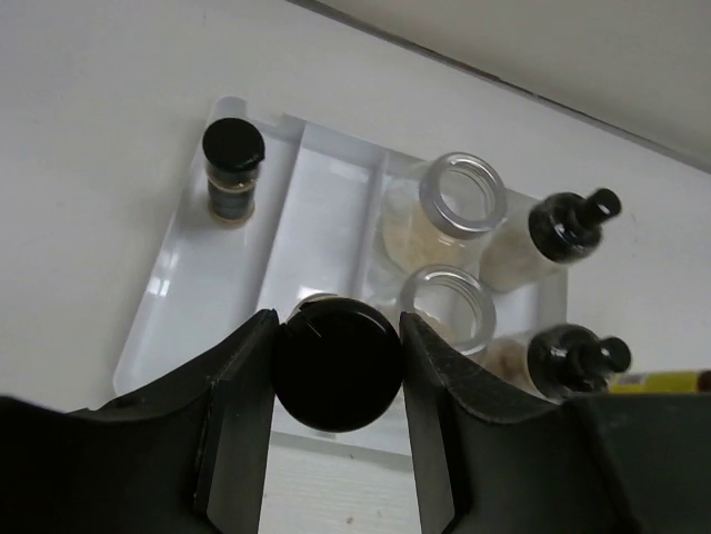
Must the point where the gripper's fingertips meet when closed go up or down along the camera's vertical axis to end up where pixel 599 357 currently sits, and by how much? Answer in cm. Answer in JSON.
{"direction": "down", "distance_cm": 4.0}

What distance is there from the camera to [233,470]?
3.59 inches

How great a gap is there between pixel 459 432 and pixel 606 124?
64.9cm

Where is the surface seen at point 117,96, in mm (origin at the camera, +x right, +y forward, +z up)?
(-216, 385, 158)

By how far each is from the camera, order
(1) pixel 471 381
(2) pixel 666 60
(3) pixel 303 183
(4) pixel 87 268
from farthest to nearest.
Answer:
(2) pixel 666 60 > (3) pixel 303 183 > (4) pixel 87 268 > (1) pixel 471 381

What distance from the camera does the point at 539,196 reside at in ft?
1.637

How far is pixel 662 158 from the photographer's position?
0.589 meters

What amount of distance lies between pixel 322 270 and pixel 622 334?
1.123 ft

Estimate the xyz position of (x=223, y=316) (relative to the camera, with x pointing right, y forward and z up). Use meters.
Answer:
(-0.110, 0.354, -0.035)

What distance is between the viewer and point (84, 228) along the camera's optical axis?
34.4cm

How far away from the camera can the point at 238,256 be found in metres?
0.372

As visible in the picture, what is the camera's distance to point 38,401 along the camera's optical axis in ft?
0.991

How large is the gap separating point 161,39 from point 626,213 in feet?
1.825

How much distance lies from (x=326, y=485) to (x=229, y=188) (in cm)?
24.0

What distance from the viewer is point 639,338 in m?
0.482

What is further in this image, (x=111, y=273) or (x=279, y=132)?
(x=279, y=132)

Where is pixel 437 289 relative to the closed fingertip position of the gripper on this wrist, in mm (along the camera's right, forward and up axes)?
(60, 150, 5)

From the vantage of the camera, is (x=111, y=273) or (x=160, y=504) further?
(x=111, y=273)

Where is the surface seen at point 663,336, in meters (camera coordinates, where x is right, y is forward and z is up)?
(0.350, 0.494, -0.072)

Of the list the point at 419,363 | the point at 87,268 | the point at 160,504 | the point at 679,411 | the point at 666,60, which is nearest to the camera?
the point at 679,411

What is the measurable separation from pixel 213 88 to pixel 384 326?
1.228ft

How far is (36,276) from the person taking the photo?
324mm

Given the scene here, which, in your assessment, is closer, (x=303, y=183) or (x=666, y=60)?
(x=303, y=183)

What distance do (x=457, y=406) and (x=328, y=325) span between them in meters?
0.063

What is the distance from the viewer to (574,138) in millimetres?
547

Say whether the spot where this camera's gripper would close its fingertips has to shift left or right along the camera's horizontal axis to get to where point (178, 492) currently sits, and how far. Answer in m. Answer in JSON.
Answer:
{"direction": "left", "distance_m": 0.021}

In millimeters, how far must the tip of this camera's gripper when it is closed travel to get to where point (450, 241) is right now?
213
